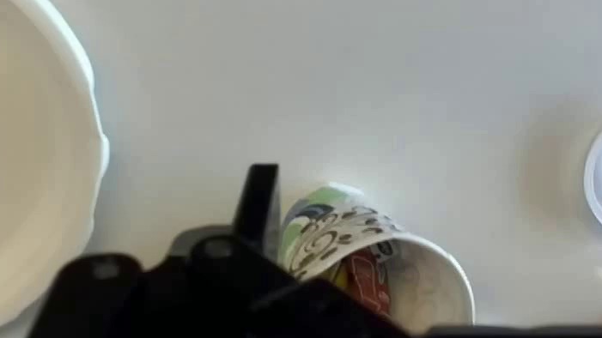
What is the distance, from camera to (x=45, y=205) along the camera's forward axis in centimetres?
34.9

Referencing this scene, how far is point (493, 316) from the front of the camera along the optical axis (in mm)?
421

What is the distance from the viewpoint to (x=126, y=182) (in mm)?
357

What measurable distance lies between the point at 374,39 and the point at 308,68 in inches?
1.63

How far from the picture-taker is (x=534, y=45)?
0.37 metres

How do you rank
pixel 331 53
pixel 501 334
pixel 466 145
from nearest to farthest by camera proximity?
pixel 501 334 → pixel 331 53 → pixel 466 145

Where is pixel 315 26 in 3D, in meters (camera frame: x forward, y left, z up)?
(0.347, -0.008, 0.080)

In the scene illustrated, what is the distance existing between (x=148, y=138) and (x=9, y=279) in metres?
0.11

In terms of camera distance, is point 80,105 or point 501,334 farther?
point 80,105

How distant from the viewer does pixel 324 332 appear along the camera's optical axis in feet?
0.29

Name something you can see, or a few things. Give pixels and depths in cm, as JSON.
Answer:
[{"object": "cup", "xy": [337, 234], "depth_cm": 29.8}]

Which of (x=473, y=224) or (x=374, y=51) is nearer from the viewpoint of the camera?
(x=374, y=51)

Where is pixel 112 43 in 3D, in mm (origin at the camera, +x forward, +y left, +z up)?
(332, 99, 67)

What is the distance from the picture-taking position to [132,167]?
35.5cm

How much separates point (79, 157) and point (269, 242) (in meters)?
0.23

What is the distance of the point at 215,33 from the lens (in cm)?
33.9

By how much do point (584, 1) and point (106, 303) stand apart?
0.35m

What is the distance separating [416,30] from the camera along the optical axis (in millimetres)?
356
